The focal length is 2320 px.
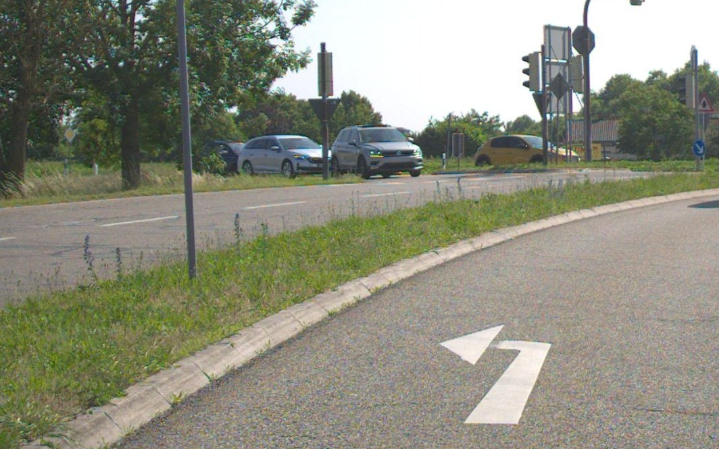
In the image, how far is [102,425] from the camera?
33.5 ft

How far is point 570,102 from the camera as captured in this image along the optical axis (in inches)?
2714

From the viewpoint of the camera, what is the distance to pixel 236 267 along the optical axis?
60.8ft

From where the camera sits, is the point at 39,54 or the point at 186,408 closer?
the point at 186,408

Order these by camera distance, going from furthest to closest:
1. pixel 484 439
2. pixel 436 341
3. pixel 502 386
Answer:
1. pixel 436 341
2. pixel 502 386
3. pixel 484 439

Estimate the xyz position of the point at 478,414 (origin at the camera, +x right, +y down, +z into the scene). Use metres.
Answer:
(0.58, 0.92, 11.27)

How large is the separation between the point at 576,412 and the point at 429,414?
74cm

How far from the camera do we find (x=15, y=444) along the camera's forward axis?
29.8ft

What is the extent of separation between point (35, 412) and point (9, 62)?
1282 inches

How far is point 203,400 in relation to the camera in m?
11.6

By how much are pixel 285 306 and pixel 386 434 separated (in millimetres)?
5433

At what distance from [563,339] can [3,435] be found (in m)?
6.11

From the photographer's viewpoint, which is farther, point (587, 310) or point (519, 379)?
point (587, 310)

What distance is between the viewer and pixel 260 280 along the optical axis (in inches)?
685

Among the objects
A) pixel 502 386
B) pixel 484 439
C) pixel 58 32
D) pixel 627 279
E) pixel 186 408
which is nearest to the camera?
pixel 484 439

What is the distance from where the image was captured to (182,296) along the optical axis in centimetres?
1615

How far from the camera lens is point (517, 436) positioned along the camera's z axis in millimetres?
10514

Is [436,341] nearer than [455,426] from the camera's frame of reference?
No

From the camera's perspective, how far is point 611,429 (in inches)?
422

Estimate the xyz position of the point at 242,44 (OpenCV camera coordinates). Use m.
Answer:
(-2.36, -3.65, 47.11)

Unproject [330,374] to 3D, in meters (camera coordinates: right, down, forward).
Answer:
(-0.16, 0.83, 12.90)

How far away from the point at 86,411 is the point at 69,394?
9.2 inches

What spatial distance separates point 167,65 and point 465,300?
1174 inches
